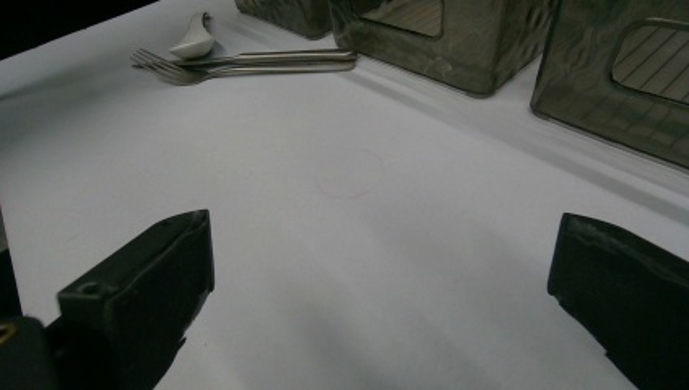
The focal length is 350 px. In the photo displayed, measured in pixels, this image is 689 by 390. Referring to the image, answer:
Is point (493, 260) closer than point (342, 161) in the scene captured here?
Yes

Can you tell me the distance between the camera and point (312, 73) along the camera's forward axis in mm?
280

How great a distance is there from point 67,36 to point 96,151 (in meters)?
0.310

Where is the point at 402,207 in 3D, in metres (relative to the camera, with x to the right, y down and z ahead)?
(0.029, 0.006, 0.178)

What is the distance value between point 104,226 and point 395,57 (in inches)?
8.68

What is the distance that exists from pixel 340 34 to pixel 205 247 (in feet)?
0.843

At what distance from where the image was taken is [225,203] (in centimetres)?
20.1

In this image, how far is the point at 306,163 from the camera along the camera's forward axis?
8.35 inches

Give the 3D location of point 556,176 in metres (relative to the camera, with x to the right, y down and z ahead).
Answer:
(0.106, -0.009, 0.175)

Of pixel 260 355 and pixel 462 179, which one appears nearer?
pixel 260 355

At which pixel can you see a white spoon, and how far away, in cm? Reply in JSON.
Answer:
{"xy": [195, 39], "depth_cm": 32.7}

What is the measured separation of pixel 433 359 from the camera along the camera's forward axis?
129mm

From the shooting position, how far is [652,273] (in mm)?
61

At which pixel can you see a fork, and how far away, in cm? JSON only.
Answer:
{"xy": [236, 72], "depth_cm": 30.4}

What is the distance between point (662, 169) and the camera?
167 mm

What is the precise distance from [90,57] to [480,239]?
44.4cm

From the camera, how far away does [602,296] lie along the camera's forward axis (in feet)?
0.232

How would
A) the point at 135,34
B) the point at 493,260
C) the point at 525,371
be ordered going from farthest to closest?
the point at 135,34
the point at 493,260
the point at 525,371

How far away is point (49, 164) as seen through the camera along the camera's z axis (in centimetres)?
25.9
